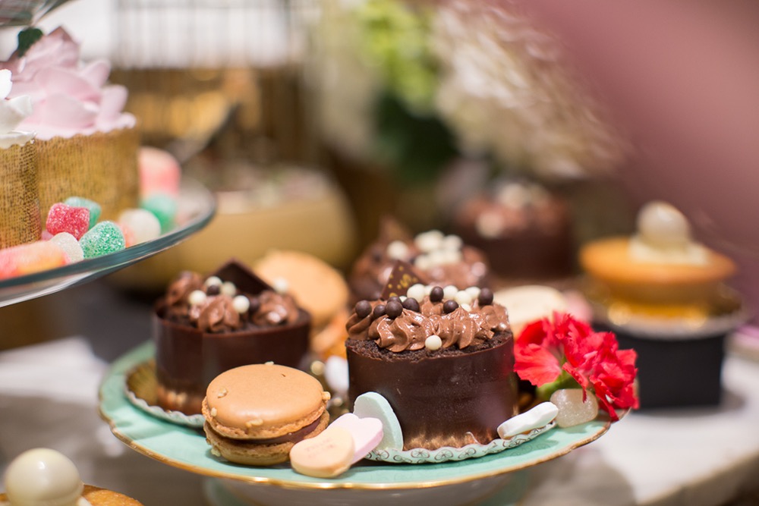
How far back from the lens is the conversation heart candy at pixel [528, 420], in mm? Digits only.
426
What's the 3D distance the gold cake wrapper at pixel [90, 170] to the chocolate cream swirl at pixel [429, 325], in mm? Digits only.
141
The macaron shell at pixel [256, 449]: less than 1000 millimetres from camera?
Yes.
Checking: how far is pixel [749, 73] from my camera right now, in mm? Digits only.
399
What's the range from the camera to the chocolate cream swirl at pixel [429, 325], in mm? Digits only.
428
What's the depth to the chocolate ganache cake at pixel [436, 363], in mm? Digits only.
419
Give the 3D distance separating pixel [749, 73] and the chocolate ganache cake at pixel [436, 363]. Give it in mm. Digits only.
143
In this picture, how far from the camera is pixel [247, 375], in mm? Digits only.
434
